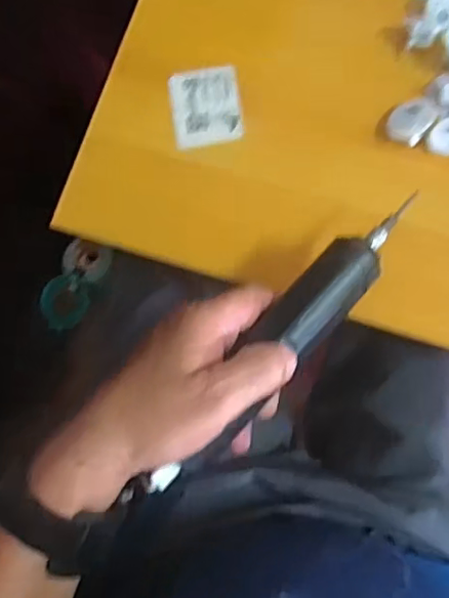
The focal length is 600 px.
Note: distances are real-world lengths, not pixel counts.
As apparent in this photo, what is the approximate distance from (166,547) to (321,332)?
15.9 cm

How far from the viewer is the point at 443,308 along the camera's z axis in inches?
16.00

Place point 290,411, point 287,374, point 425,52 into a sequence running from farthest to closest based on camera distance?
point 290,411 → point 425,52 → point 287,374

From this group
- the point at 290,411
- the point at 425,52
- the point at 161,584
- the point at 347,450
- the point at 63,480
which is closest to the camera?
the point at 63,480

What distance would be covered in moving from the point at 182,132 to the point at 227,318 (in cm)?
18.4

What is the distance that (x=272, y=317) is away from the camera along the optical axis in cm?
34.2

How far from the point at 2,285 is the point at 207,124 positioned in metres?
0.310

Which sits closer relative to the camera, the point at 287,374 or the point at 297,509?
the point at 287,374

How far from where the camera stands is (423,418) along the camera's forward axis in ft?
1.435

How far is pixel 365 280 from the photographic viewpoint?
1.135 feet

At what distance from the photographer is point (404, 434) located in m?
0.444

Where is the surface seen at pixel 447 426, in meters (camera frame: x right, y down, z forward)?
(0.169, 0.097, 0.437)

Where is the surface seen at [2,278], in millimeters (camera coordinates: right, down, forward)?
(-227, -21, 637)

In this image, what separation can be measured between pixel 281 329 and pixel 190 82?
0.731 ft

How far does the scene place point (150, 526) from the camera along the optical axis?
354 mm

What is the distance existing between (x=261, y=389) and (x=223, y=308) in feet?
0.177

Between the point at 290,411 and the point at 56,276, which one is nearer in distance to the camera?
the point at 290,411

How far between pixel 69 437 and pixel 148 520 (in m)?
0.093

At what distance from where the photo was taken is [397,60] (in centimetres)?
43.6

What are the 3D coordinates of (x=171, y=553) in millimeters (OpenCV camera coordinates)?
(-31, 153, 361)

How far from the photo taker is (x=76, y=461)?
0.942 ft

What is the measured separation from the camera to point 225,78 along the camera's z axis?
450mm

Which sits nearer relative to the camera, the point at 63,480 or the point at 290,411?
the point at 63,480
